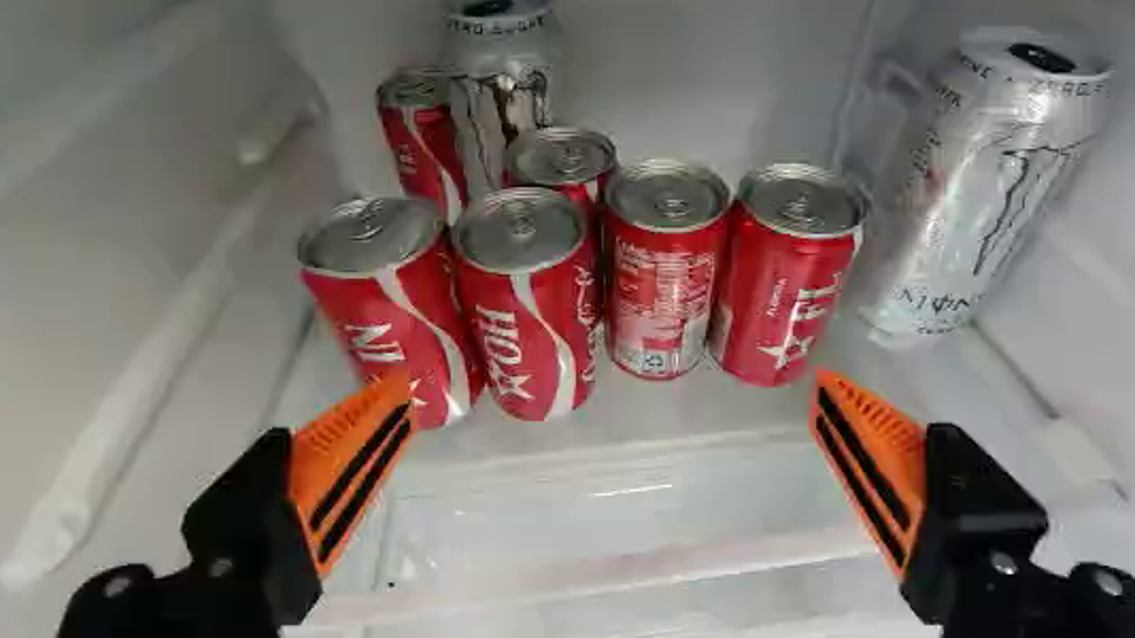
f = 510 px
the tall silver can at (1019,92) width, estimated: 6 cm
